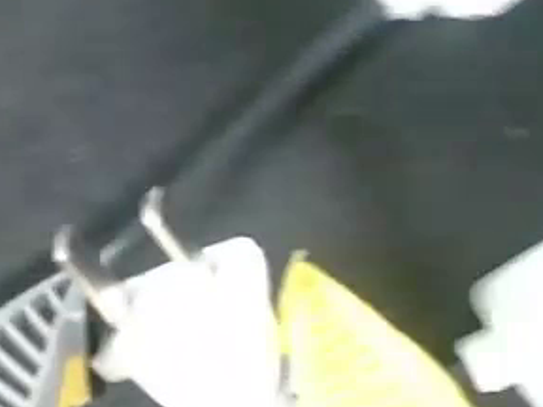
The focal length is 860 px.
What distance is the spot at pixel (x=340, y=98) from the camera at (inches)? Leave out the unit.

7.0

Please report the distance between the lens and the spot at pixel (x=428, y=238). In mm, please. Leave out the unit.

185

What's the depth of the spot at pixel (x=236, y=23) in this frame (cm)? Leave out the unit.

17.3

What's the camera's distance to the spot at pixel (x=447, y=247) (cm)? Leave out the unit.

18.6

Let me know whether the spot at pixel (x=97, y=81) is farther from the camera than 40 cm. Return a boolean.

false

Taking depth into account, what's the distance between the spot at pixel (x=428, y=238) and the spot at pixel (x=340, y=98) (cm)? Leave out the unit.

3.5

